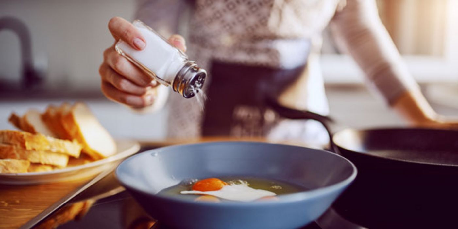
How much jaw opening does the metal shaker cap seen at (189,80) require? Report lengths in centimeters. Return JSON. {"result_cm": 3.2}
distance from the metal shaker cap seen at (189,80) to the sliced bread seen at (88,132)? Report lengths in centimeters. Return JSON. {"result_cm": 19.5}
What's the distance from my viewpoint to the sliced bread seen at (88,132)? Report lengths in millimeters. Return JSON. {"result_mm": 756}
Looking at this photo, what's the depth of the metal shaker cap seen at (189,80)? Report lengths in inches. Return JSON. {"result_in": 24.4}
